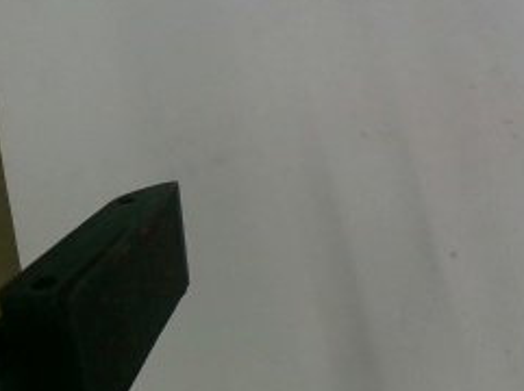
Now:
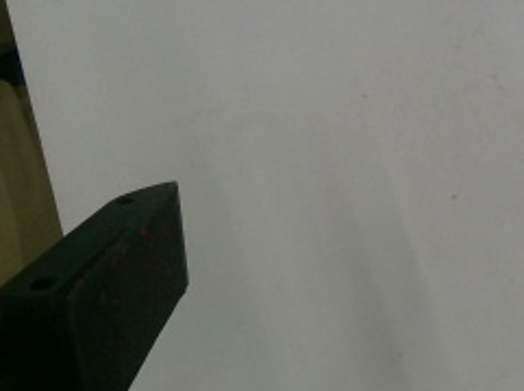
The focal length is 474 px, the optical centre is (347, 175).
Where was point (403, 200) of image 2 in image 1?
[398, 254]
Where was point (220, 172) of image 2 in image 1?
[198, 209]
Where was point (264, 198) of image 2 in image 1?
[244, 241]
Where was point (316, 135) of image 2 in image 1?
[307, 175]
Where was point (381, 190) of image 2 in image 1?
[374, 241]
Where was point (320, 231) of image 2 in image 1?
[304, 282]
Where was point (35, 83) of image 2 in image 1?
[1, 94]
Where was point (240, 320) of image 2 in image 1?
[209, 374]
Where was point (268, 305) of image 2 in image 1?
[241, 359]
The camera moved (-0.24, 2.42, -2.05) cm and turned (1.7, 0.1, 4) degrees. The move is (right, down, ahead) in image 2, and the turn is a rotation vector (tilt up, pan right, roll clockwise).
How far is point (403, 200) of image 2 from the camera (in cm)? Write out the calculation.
In image 1: (398, 254)
Lens distortion: small
Without the rotation = (398, 254) rotated by (-1.7, -0.1, -4) degrees = (403, 265)
Parallax in y = 265 − 200 = 65 px
Pixels from centre = 265 − 175 = 90 px
Depth = (focal length × move down − pixels from centre × move ahead) ÷ parallax = (474 × 2.42 − 90 × (-2.05)) ÷ 65 = (1147.08 − (-184.5)) ÷ 65 = 1331.58 ÷ 65 = 20.5 cm
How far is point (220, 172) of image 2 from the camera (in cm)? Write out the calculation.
In image 1: (198, 209)
Lens distortion: small
Without the rotation = (198, 209) rotated by (-1.7, -0.1, -4) degrees = (200, 234)
Parallax in y = 234 − 172 = 62 px
Pixels from centre = 234 − 175 = 59 px
Depth = (focal length × move down − pixels from centre × move ahead) ÷ parallax = (474 × 2.42 − 59 × (-2.05)) ÷ 62 = (1147.08 − (-120.95)) ÷ 62 = 1268.03 ÷ 62 = 20.5 cm
